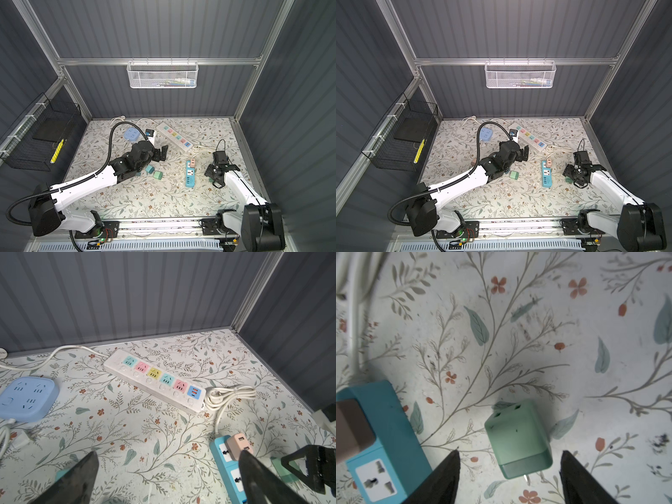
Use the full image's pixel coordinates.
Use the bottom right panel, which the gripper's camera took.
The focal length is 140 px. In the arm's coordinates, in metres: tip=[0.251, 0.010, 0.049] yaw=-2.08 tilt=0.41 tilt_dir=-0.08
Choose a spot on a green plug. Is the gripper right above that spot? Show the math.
Green plug: pixel (518, 440)
Going straight down, the gripper lands at: (511, 447)
Gap right in the image: about 0.005 m
Gap up in the image: about 0.005 m
Image right, in the arm's axes = (cos(yaw), sin(yaw)) = (cos(-2.08), sin(-2.08)) = (-0.487, -0.873)
Image up, in the arm's axes = (-sin(yaw), cos(yaw)) = (0.873, -0.487)
Move = gap right * image right + gap up * image up = 0.005 * (-0.487, -0.873) + 0.005 * (0.873, -0.487) = (0.002, -0.007) m
New position = tip + move = (0.251, 0.010) + (0.002, -0.007) = (0.253, 0.003) m
Distance to move = sqrt(0.002^2 + (-0.007)^2) = 0.007 m
Lined up (within 0.02 m)? 0.007 < 0.02, so yes
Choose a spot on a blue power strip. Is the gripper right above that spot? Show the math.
Blue power strip: pixel (386, 411)
Going straight down, the gripper lands at: (511, 447)
Gap right in the image: about -0.121 m
Gap up in the image: about 0.016 m
Image right, in the arm's axes = (cos(yaw), sin(yaw)) = (cos(-2.08), sin(-2.08)) = (-0.487, -0.873)
Image up, in the arm's axes = (-sin(yaw), cos(yaw)) = (0.873, -0.487)
Move = gap right * image right + gap up * image up = -0.121 * (-0.487, -0.873) + 0.016 * (0.873, -0.487) = (0.073, 0.098) m
New position = tip + move = (0.251, 0.010) + (0.073, 0.098) = (0.324, 0.108) m
Distance to move = sqrt(0.073^2 + 0.098^2) = 0.122 m
Lined up (within 0.02 m)? 0.122 >= 0.02, so no
